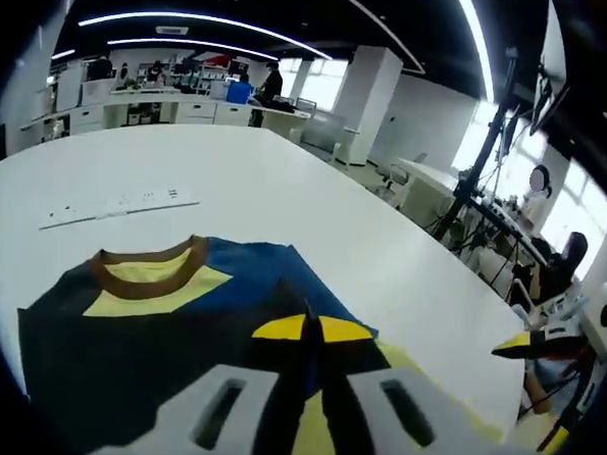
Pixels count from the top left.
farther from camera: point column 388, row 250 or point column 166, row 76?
point column 166, row 76
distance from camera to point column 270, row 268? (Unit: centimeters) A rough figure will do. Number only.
23
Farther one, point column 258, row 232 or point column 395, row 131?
point column 395, row 131
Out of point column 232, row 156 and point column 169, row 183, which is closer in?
point column 169, row 183
